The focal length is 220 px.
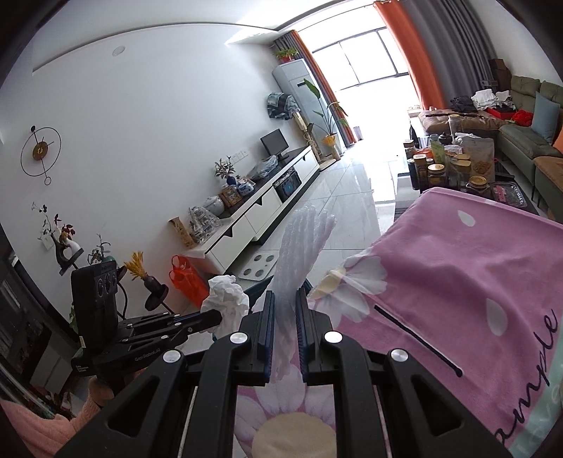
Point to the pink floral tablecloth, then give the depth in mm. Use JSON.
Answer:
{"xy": [457, 282], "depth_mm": 159}

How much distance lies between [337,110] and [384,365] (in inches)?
143.03

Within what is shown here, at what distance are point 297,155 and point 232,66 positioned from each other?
5.099 feet

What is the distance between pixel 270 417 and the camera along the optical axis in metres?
0.16

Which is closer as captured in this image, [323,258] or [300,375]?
[300,375]

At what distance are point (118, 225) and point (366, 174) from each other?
2452 millimetres

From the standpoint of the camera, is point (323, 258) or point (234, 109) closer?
point (323, 258)

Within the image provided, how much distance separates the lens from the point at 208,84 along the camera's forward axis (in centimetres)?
183.3

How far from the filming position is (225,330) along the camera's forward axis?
0.21m

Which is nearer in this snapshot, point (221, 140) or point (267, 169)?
point (221, 140)

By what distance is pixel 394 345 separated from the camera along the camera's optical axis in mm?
164

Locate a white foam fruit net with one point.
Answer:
(302,243)

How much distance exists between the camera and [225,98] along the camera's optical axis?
6.650ft

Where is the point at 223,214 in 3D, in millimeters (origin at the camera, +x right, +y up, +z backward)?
(-515, 255, -1815)

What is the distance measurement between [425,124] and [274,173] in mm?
1721

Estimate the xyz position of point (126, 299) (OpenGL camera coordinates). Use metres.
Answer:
(-1.098, -0.388, -1.188)

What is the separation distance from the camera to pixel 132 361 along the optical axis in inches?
5.05

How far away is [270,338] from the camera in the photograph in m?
0.09

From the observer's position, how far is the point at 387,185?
6.012 ft
